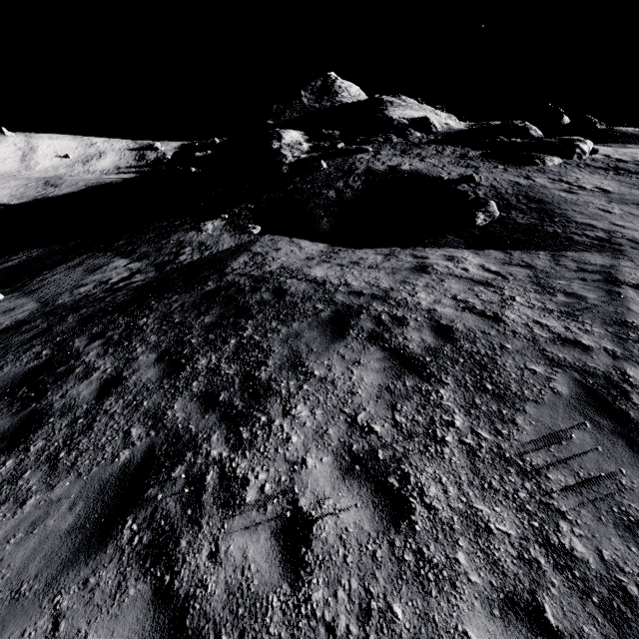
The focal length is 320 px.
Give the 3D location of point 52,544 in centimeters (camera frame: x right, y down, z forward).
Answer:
(-260, 219, 311)

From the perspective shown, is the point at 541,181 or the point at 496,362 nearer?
the point at 496,362

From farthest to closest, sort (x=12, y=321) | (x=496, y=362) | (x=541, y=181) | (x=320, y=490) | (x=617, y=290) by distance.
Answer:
(x=541, y=181) > (x=12, y=321) > (x=617, y=290) > (x=496, y=362) > (x=320, y=490)

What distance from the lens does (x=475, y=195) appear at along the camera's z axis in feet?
52.0

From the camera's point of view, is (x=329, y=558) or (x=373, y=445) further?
(x=373, y=445)

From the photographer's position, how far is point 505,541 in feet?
9.71

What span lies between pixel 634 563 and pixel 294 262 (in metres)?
10.1

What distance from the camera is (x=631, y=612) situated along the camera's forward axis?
8.25ft

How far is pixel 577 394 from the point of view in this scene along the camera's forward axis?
14.2 ft

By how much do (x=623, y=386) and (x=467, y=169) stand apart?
1948 centimetres

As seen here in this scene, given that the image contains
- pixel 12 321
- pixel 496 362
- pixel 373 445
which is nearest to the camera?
pixel 373 445

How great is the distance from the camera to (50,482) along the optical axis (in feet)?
12.3

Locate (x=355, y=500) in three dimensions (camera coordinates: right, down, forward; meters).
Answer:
(0.38, 1.88, 3.31)

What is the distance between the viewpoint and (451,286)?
7699 mm

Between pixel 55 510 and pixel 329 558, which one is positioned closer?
pixel 329 558

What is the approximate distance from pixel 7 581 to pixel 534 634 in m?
4.46

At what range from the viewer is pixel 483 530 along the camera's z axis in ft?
9.98

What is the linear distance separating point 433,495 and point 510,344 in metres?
3.14

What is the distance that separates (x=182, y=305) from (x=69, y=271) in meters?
9.79

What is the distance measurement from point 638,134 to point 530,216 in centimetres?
4405

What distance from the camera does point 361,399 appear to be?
4492mm

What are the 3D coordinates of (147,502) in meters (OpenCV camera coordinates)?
(-1.82, 1.94, 3.38)

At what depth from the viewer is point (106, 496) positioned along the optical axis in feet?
11.5
